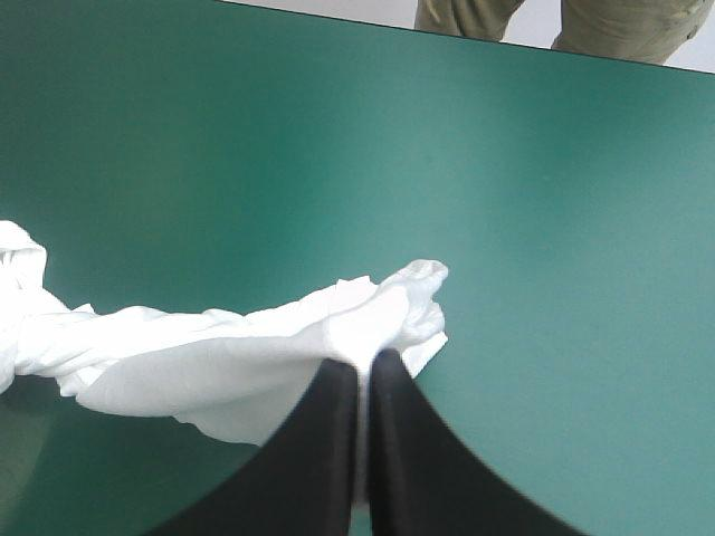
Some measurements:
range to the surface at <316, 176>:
49.0cm
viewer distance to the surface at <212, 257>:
46.4cm
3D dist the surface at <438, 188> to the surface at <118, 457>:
32.3cm
